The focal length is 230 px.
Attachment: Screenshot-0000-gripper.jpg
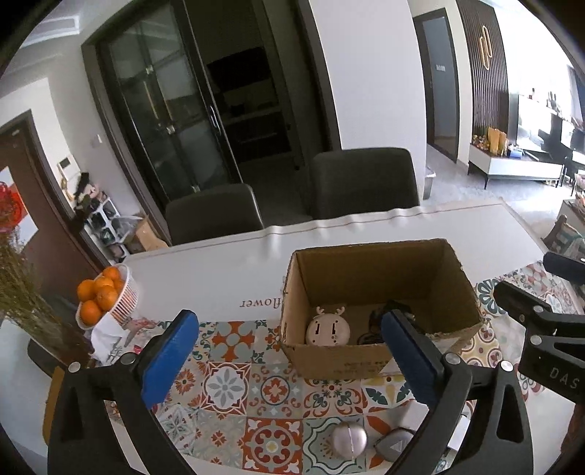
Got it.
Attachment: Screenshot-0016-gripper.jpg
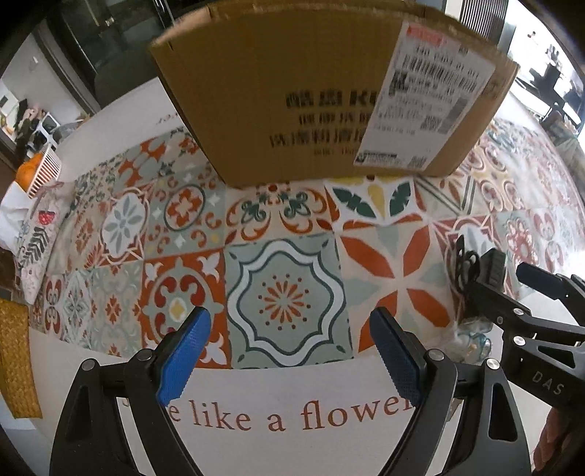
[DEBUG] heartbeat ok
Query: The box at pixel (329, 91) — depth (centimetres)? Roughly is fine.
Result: 11 centimeters.
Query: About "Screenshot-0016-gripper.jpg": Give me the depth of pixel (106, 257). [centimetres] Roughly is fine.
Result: 20 centimeters.
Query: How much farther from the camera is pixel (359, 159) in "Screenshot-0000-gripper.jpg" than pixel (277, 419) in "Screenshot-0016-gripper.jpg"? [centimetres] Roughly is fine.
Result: 57 centimeters.
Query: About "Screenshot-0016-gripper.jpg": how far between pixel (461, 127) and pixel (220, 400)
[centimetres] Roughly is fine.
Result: 29 centimeters.
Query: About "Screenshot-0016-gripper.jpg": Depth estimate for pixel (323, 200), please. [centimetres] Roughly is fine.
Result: 19 centimeters.
